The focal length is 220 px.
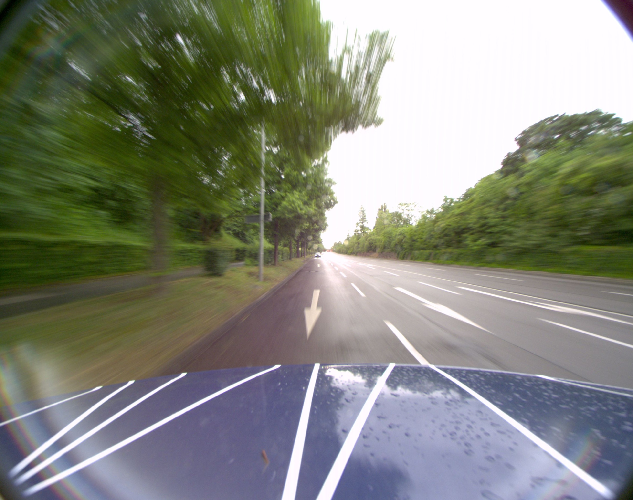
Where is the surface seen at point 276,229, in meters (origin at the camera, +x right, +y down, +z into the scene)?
(-3.15, -1.76, 16.98)

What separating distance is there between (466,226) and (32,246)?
25866 mm

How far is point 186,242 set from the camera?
16.9 meters

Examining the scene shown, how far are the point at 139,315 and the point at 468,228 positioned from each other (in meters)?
25.7

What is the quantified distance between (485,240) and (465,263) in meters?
2.73

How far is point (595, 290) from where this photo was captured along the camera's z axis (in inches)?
343

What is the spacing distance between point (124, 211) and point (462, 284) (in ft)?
56.1

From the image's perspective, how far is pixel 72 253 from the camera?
664cm

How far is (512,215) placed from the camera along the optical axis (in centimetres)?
1679

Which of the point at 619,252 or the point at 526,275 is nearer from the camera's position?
the point at 619,252

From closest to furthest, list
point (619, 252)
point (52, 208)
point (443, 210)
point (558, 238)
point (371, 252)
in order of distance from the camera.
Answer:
1. point (52, 208)
2. point (619, 252)
3. point (558, 238)
4. point (443, 210)
5. point (371, 252)

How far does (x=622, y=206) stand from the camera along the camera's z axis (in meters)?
10.5

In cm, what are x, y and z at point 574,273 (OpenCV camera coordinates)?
(1342, 112, 1161)

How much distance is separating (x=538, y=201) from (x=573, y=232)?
3002 millimetres

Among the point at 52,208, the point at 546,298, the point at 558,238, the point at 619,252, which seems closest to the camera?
the point at 546,298

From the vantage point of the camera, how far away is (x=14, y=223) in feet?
21.5

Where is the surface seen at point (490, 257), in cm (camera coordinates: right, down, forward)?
(1356, 41, 1745)

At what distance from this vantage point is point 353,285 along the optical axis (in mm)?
10734

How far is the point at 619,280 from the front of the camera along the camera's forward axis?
989cm

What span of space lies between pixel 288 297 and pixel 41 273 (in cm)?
679

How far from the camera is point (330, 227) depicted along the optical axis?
118ft

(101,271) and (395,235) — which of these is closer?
(101,271)

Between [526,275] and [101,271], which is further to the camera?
[526,275]
